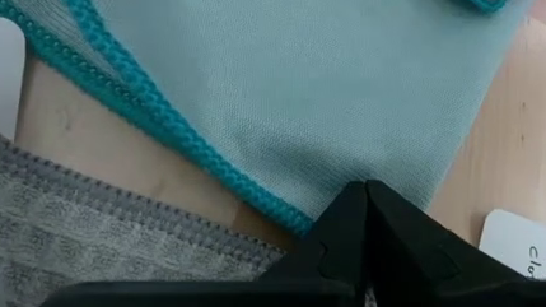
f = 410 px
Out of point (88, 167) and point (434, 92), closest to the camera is point (88, 167).
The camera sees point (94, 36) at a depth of 9.8 cm.
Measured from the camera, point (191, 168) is 10.0 cm away.
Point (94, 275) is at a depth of 8.9 cm.
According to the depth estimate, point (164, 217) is 9.3 cm from the camera.
